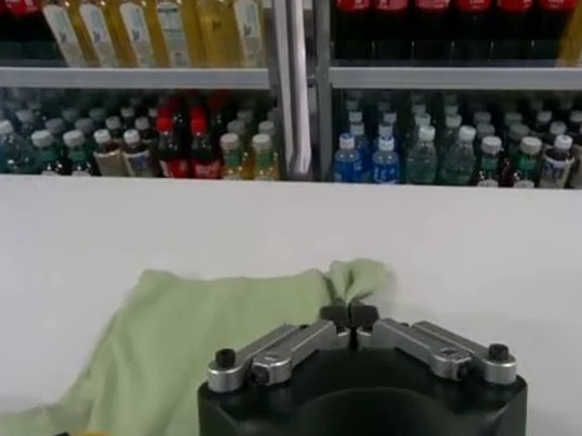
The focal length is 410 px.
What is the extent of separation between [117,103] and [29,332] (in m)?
1.000

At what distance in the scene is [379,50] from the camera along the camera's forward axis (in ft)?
2.513

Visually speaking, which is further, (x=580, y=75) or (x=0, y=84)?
(x=0, y=84)

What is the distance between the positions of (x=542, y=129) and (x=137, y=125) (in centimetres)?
92.6

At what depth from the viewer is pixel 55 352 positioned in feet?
0.715

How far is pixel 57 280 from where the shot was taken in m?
0.261

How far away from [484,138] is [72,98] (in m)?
1.041

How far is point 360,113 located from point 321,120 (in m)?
0.195

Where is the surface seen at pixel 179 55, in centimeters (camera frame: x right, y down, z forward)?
(-21.3, -31.7, 83.0)

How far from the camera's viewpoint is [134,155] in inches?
37.93

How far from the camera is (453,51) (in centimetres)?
74.2

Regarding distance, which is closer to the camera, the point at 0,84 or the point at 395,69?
the point at 395,69

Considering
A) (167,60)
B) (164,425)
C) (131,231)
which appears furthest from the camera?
(167,60)

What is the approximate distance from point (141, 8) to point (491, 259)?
79.9 centimetres

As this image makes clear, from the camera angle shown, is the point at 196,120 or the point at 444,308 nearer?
the point at 444,308

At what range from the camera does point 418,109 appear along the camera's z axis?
917 mm

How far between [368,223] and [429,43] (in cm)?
60.7

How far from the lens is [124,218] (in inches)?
11.94

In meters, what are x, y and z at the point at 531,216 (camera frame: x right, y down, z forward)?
(0.170, -0.001, 0.272)

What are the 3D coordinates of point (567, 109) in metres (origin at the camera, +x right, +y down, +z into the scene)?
(0.652, -0.256, 0.895)

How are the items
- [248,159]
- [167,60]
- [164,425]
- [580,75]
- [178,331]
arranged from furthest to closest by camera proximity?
[248,159]
[167,60]
[580,75]
[178,331]
[164,425]

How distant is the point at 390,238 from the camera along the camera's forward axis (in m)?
0.262

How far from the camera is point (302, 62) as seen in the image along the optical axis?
68.2 centimetres
